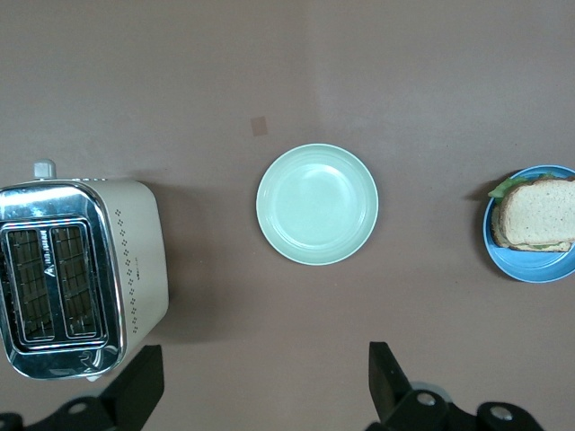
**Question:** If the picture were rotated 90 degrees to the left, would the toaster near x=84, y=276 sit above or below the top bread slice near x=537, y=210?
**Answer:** Below.

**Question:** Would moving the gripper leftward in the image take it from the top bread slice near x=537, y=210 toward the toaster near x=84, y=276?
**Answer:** Yes.

